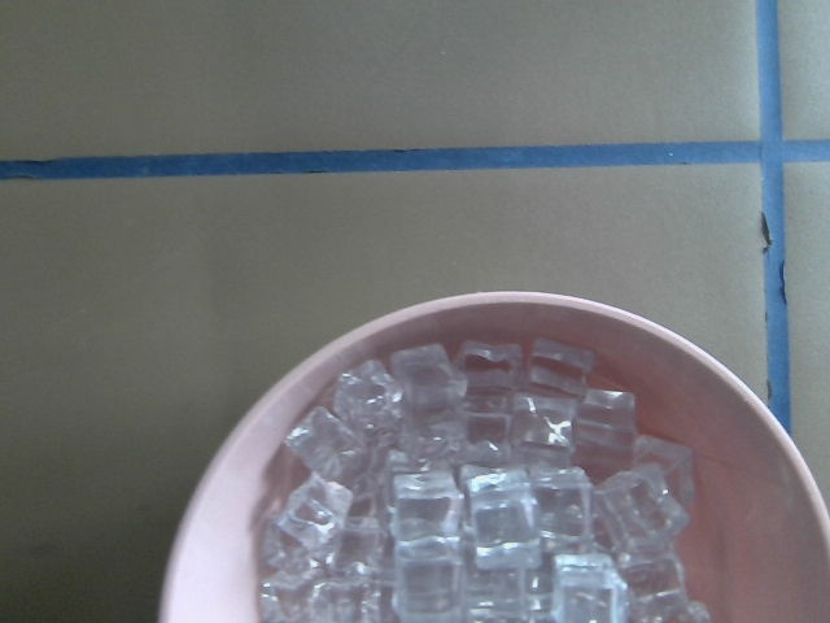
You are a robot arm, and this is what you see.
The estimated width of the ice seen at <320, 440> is 29mm.
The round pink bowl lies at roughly 207mm from the camera.
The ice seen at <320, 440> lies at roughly 221mm from the camera.
